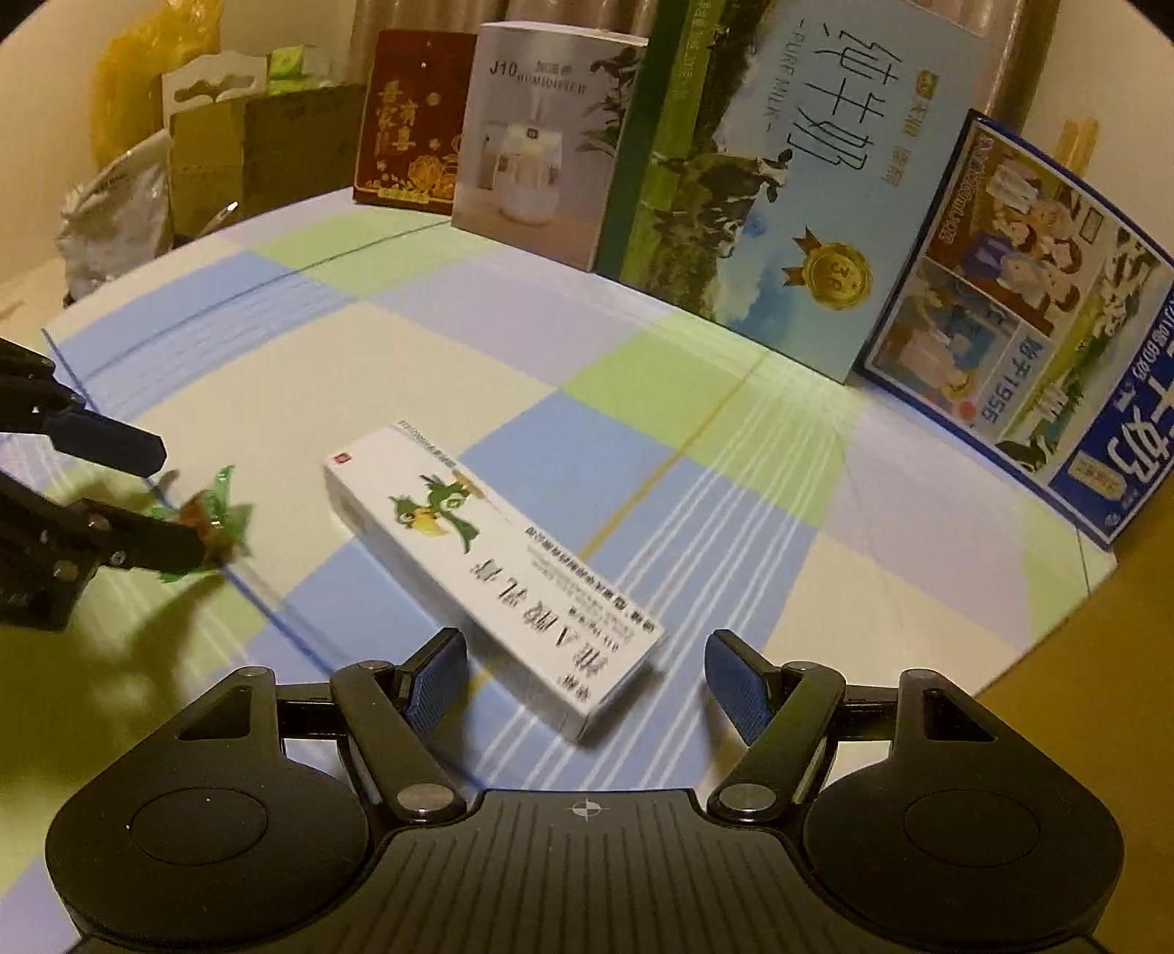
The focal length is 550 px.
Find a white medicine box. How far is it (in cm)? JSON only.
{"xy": [492, 573], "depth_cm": 15.9}
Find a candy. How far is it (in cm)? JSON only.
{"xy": [210, 518], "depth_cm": 16.2}
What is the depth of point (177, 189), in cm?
74.5
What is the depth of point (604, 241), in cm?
36.5
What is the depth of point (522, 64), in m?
0.30
